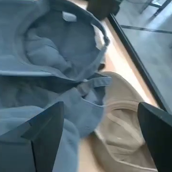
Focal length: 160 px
The blue-grey cap located at (57, 43) — left of the gripper or not? Yes or no?
Yes
how much sideways and how much vertical for the gripper to target the tan hat located at (125, 129)
Reply in plain English.
82 millimeters to the right and 167 millimeters down.
Project the fingertip-to-blue-grey cap located at (57, 43) vector onto the approach axis: how long is it? Reply in plain English.
Roughly 300 millimeters.
